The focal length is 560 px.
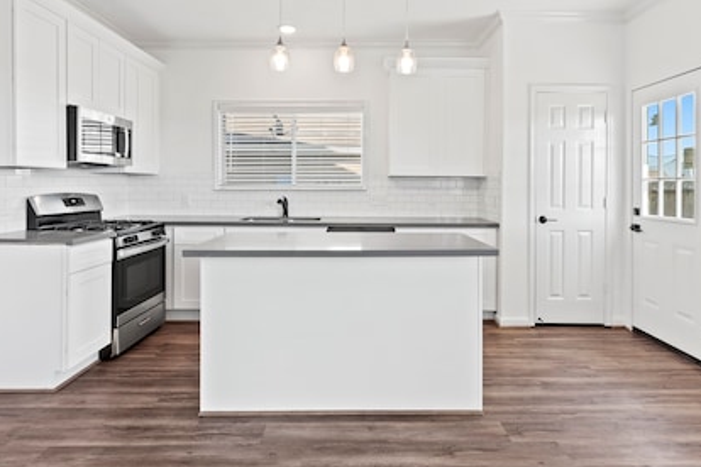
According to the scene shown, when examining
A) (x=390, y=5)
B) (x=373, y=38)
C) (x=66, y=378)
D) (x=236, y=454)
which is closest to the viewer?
(x=236, y=454)

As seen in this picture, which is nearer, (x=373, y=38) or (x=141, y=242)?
(x=141, y=242)

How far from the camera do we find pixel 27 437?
9.30 feet

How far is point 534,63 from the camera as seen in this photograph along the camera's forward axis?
4679mm

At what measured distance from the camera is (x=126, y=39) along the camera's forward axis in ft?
16.6

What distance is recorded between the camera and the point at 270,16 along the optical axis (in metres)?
4.64

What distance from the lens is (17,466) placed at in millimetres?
2553

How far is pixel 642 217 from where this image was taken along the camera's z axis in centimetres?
447

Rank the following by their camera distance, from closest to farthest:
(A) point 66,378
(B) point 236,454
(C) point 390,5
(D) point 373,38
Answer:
(B) point 236,454 < (A) point 66,378 < (C) point 390,5 < (D) point 373,38

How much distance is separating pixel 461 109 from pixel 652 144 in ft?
5.53

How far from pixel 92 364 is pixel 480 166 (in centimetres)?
364

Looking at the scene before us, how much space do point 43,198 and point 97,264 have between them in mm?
692

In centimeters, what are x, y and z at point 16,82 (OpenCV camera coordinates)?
(-195, -89, 325)

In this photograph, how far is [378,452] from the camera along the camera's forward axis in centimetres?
263

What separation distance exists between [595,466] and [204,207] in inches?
169

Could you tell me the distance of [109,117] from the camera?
14.1ft

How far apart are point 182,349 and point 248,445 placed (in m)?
1.76

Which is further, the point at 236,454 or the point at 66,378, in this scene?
the point at 66,378

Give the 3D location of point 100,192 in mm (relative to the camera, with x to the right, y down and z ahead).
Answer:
(-2205, -379, 5004)

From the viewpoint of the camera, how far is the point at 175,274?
5.09m

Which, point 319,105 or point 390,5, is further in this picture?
point 319,105

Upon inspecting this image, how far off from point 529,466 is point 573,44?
357 cm

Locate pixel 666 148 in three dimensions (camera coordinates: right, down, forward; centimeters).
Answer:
(235, -64, 410)
